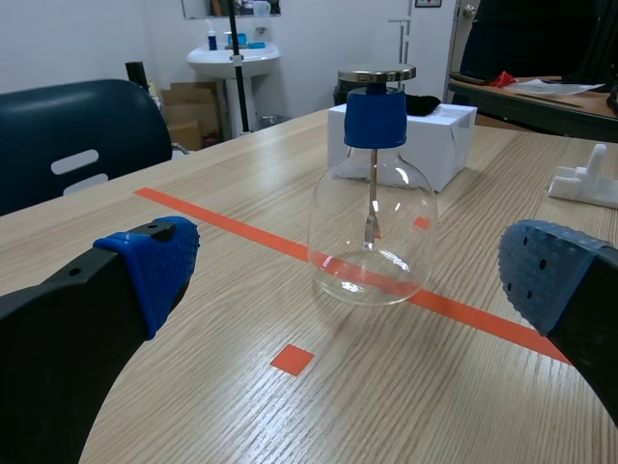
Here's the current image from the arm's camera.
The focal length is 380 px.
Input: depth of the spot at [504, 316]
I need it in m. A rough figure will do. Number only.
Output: 0.26
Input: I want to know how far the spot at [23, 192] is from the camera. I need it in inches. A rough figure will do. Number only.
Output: 27
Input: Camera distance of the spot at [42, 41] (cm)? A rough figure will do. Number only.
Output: 176
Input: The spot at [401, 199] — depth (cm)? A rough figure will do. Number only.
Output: 23
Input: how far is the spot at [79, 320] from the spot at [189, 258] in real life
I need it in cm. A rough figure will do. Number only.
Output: 4
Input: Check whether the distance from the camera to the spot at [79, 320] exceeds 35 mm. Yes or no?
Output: Yes
